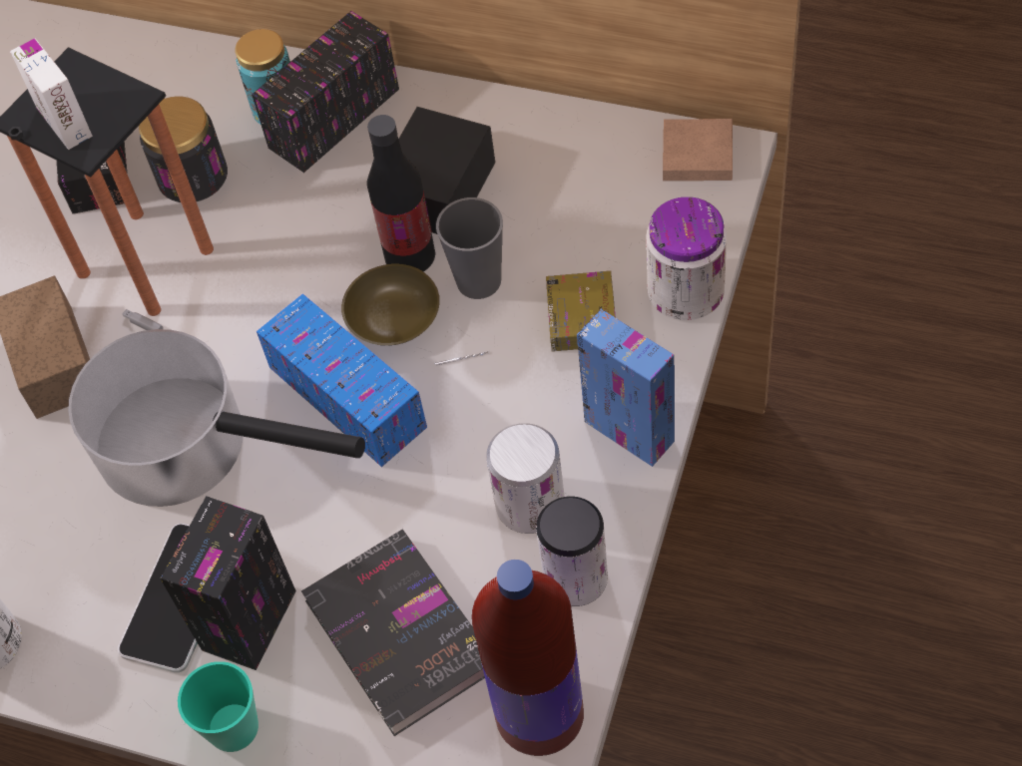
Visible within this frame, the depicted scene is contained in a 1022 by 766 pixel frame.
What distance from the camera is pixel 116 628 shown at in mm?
1793

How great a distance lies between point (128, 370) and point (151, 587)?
25.7 centimetres

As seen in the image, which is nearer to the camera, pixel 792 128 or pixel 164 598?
pixel 164 598

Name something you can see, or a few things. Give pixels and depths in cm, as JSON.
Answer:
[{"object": "can", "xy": [524, 474], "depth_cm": 172.6}, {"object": "bottle", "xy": [529, 658], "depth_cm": 148.6}]

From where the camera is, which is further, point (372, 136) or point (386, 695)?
point (372, 136)

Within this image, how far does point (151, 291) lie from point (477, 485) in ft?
1.47

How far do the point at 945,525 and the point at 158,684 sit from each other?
1.25 meters

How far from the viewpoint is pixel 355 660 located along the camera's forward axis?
1726 millimetres

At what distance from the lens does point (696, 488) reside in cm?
258.0

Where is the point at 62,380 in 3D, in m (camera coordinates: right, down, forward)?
(-0.495, -0.003, 1.905)

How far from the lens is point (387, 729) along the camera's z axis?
171.0 cm

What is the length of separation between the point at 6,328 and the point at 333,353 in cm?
38.0

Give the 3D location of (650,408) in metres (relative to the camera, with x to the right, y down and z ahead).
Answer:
(0.140, 0.026, 1.743)

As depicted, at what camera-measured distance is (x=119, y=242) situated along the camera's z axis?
1.89 meters

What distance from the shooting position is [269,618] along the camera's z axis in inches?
68.89

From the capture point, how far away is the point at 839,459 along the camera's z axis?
258.6 cm

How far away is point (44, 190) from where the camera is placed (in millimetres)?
1903

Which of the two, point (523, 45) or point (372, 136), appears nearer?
point (372, 136)
